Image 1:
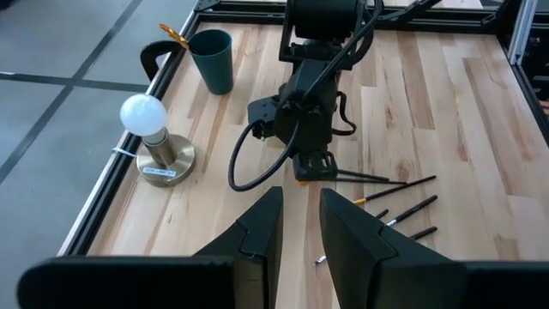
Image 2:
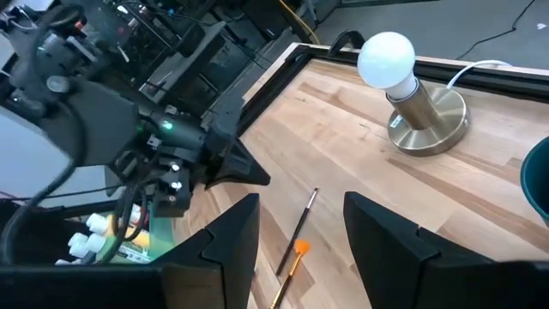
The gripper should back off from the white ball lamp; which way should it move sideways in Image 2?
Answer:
left
